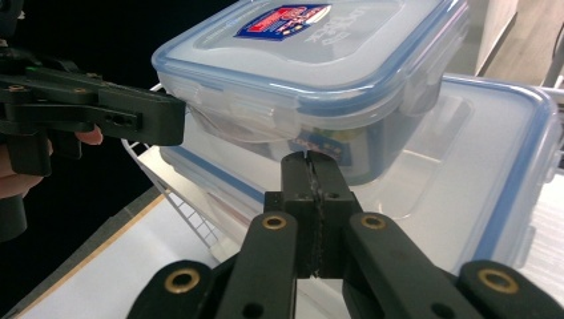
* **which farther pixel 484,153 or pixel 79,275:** Pixel 79,275
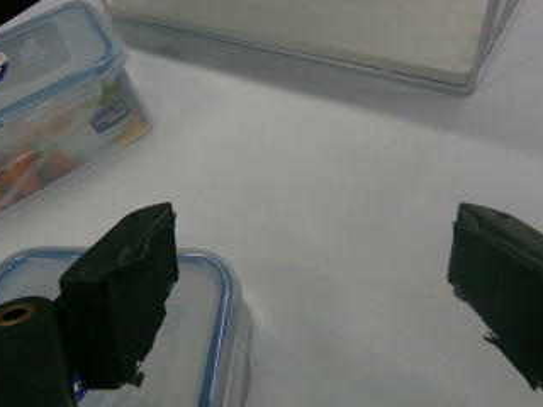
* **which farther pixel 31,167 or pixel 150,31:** Pixel 150,31
